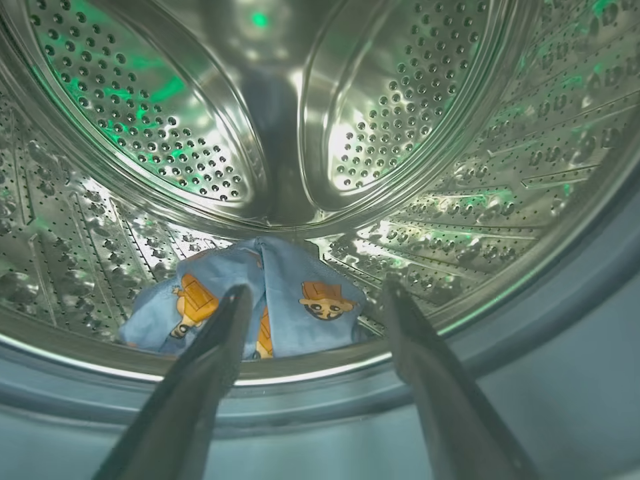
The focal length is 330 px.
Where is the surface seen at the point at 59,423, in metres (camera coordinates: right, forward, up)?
(-0.109, 0.136, -0.077)

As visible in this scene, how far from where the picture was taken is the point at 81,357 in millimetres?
157

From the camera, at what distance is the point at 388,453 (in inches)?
5.57

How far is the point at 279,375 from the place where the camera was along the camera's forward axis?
0.17 meters

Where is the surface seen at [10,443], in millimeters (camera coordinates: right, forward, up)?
(-117, 120, -77)

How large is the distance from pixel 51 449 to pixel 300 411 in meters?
0.10

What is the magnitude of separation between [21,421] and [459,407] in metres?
0.16

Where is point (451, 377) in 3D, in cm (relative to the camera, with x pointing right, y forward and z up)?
(2.8, 6.9, -2.9)

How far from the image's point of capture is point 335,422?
158 millimetres

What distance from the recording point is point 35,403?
135 mm

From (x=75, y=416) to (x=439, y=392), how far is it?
156 mm

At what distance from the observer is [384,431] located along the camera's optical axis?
149mm

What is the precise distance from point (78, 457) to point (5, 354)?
0.05 metres

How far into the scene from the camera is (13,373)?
5.33 inches

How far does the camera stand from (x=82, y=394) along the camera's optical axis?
5.80 inches

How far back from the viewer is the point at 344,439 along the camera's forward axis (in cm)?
15.2
